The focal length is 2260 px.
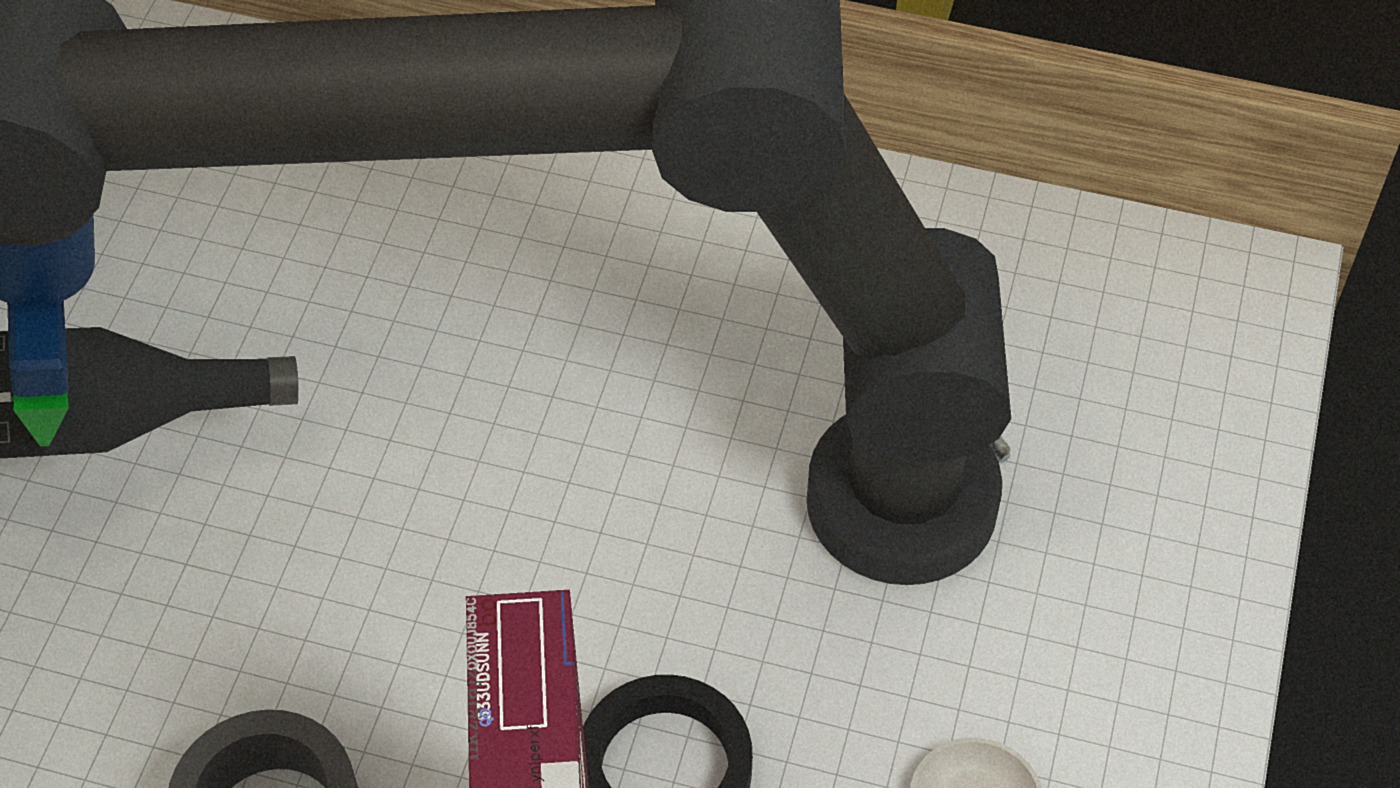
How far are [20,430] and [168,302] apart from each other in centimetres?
24.5

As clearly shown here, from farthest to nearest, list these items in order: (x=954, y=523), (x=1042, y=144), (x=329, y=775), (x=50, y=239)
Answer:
(x=1042, y=144)
(x=954, y=523)
(x=329, y=775)
(x=50, y=239)

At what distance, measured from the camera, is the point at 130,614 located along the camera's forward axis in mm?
1409

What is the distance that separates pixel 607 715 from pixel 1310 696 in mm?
1017

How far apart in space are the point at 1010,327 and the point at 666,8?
50.5cm

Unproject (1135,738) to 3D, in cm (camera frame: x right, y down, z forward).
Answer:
(26.3, 20.8, 136.1)

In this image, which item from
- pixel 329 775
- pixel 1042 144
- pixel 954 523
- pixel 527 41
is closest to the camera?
pixel 527 41

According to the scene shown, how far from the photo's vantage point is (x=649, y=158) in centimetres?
162.0

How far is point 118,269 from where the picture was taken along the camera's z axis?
156.3cm

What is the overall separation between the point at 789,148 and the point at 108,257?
0.661m

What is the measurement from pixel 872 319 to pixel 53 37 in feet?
1.478

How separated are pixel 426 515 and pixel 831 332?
0.303 m

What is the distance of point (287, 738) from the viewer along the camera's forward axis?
131.1 centimetres

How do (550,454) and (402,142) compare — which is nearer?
(402,142)

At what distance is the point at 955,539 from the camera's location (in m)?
1.399

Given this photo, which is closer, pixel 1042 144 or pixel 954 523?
pixel 954 523

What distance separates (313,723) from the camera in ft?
4.308

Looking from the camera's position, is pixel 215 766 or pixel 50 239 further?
pixel 215 766

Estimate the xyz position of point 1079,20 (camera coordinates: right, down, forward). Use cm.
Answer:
(44.2, -43.5, 262.9)

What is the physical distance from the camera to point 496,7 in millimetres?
1615

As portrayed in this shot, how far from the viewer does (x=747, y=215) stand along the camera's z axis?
5.217 feet

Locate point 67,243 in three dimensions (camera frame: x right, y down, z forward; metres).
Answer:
(-0.338, -0.080, 1.206)

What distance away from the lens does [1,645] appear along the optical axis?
139.6 cm
